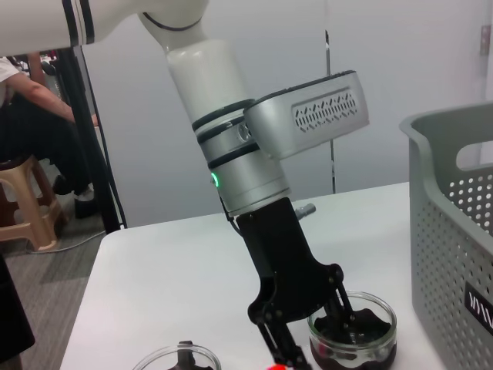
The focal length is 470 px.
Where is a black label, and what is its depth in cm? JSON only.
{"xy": [476, 304], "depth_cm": 31.9}
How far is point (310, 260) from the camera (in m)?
0.359
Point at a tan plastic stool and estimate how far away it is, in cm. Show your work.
Location: (36, 229)
Opposite edges: (33, 158), (33, 247)
Span in the image = 247 - 158 = 89 px
Actual span ~ 41.7 cm
Depth = focal length * actual span / span in the image = 470 * 41.7 / 89 = 220.2 cm
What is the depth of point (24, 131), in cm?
212.3
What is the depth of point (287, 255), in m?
0.352
